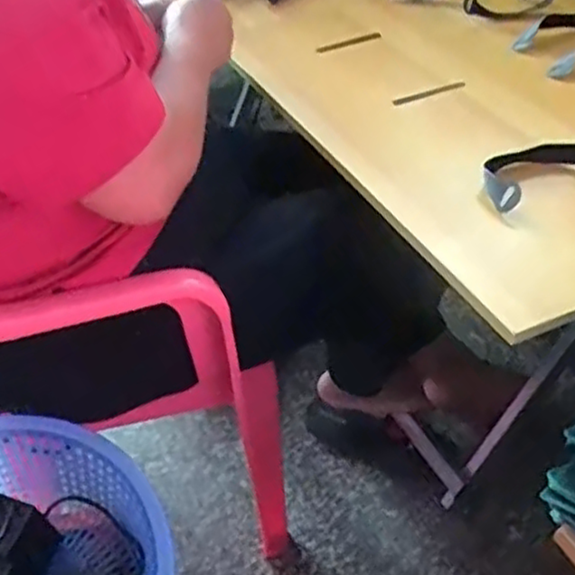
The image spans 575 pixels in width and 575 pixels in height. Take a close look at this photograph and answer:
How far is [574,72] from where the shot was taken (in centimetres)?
80.8

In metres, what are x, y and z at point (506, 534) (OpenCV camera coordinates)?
(0.295, 0.333, 0.959)

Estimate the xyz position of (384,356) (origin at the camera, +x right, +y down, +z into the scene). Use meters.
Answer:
(0.137, 0.098, 1.004)

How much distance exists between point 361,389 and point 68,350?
0.506 m

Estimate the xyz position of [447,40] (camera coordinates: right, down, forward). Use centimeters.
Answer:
(19.7, -30.5, 88.9)

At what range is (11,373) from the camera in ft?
2.073

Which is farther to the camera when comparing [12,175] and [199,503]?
[199,503]

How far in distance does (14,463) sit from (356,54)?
0.607 meters

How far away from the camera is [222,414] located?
3.692ft

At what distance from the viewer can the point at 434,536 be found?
96.5cm

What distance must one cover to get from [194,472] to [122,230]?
0.546 meters

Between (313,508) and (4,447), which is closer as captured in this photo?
(4,447)

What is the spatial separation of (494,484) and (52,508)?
0.620 meters

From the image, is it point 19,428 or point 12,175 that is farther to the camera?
point 12,175

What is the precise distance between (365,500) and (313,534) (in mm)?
93

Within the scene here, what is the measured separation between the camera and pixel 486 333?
1246mm

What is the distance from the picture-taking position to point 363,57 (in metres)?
0.870

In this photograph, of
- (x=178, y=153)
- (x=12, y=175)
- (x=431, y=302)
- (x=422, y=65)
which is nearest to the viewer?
(x=178, y=153)

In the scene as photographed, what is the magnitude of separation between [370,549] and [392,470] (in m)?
0.123

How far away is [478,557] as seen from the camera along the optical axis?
3.092ft

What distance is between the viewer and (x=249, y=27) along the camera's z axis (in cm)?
92.4

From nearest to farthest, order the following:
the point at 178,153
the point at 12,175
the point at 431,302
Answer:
the point at 178,153 → the point at 12,175 → the point at 431,302

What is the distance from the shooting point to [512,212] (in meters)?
0.614
